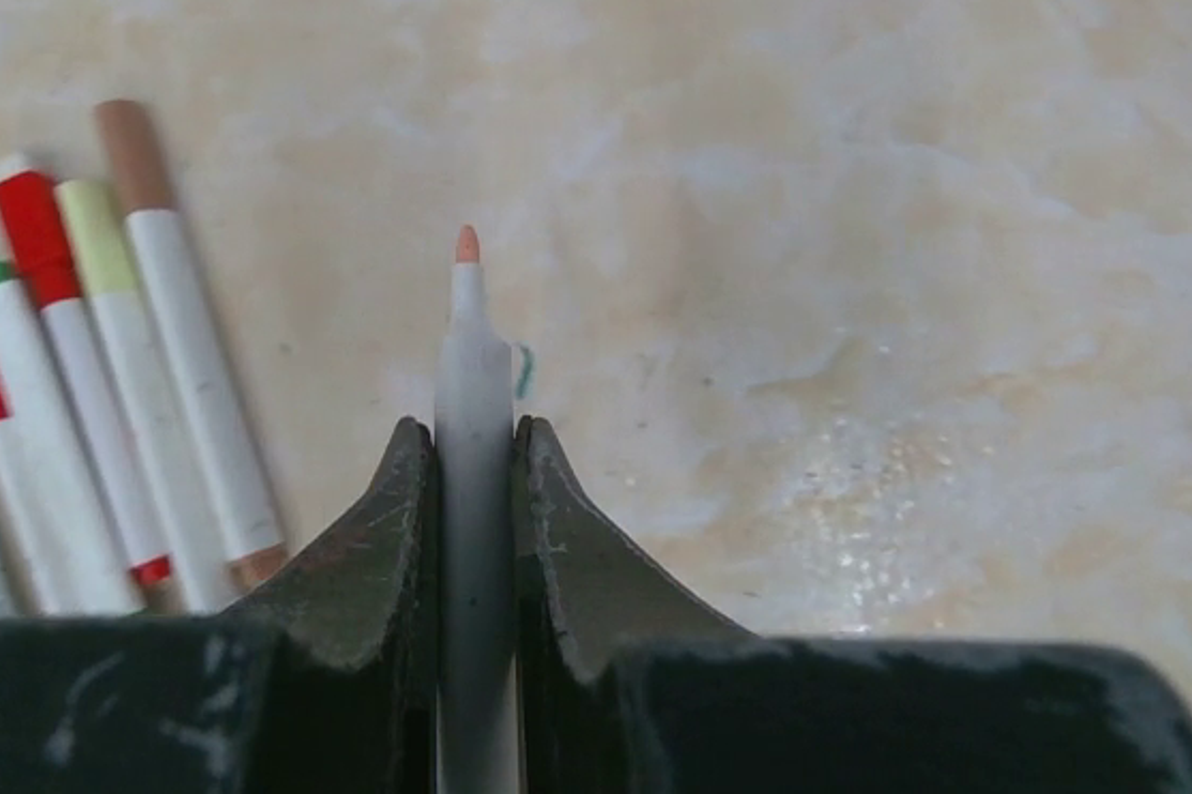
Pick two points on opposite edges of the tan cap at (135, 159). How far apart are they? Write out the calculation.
Real size ≈ 2.9 cm
Endpoints: (117, 100), (150, 209)
Size in the image = sqrt((150 - 117)^2 + (209 - 100)^2) = 114 px
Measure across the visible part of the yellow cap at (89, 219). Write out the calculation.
Real size ≈ 2.9 cm
Endpoints: (76, 179), (113, 291)
Size in the image = sqrt((113 - 76)^2 + (291 - 179)^2) = 118 px
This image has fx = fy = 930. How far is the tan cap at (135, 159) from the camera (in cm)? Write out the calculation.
Distance from the camera = focal length * real size / size in the image = 930 * 2.9 / 114 = 23.7 cm
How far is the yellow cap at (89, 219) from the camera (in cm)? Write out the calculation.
Distance from the camera = focal length * real size / size in the image = 930 * 2.9 / 118 = 22.9 cm
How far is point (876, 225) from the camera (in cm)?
21.6
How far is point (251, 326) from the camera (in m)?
0.23
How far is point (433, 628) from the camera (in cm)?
10.3
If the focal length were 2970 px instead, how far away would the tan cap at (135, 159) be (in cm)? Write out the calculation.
Distance from the camera = focal length * real size / size in the image = 2970 * 2.9 / 114 = 75.6 cm
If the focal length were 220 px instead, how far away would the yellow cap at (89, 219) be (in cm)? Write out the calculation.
Distance from the camera = focal length * real size / size in the image = 220 * 2.9 / 118 = 5.4 cm
